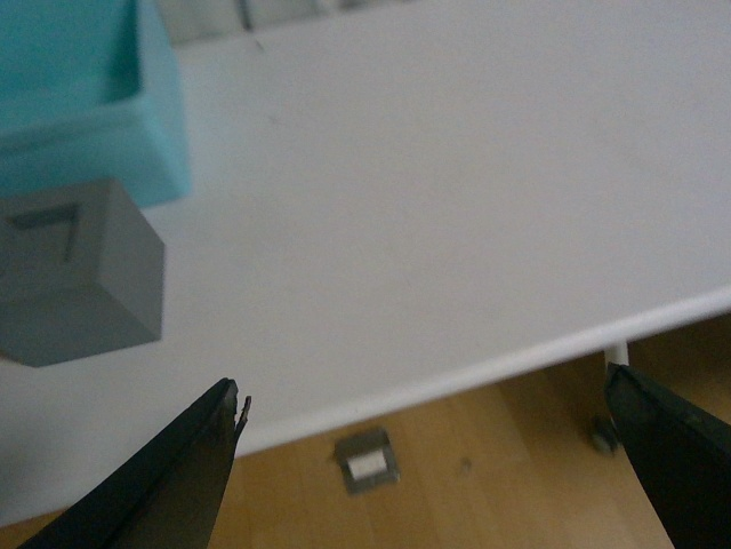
Of the surface at column 167, row 483 and the square-hole cube at column 71, row 272, nearest the camera position is the surface at column 167, row 483.
Between the surface at column 460, row 192 and the surface at column 224, row 410, the one closer to the camera is the surface at column 224, row 410.
The depth of the surface at column 449, row 499 minus the depth of the surface at column 492, row 225 comes out to 50 centimetres.
